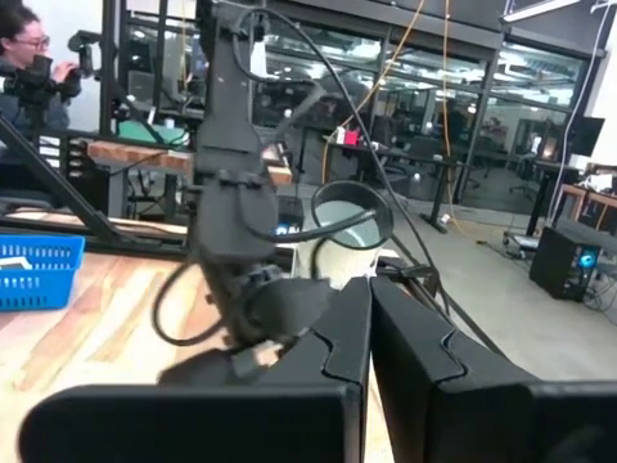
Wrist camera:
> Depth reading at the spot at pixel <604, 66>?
410 centimetres
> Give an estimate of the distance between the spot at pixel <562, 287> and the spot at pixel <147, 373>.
353 centimetres
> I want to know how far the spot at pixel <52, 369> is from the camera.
42 centimetres
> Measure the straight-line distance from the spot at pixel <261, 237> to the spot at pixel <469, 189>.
514 centimetres
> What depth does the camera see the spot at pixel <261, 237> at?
32 centimetres
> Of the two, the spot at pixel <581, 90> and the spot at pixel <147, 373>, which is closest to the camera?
the spot at pixel <147, 373>
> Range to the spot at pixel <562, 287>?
318 centimetres
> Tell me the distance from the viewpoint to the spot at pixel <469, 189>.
502 centimetres
